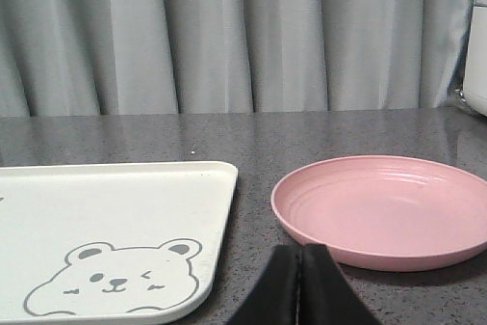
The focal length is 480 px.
Query: If the robot's other arm moved the tray @ [103, 245] into line with this gripper, toward which side of the image would it move it?
Result: Right
Query: Name the horizontal direction in the image that the plate @ [385, 213] should be moved to align with the gripper.
Result: Left
Query: Would the gripper's fingertips pass the tray @ [103, 245] on a forward move of 4 inches? Return a boolean.
Result: False
